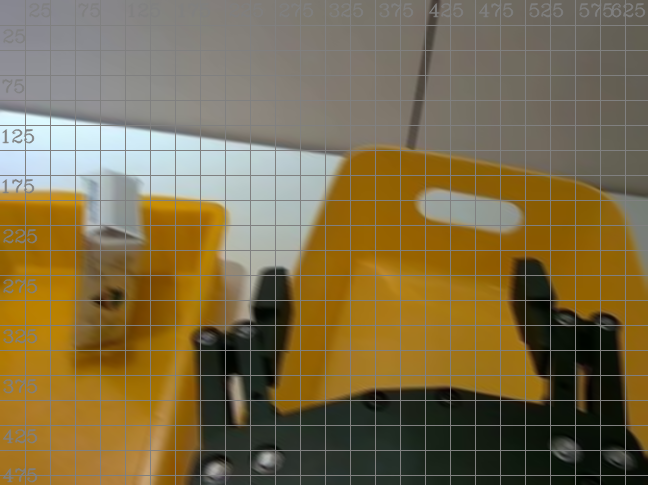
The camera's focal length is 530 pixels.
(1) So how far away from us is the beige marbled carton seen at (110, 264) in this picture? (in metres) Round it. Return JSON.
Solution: {"result_m": 0.32}
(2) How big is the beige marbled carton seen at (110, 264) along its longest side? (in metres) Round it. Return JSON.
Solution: {"result_m": 0.12}
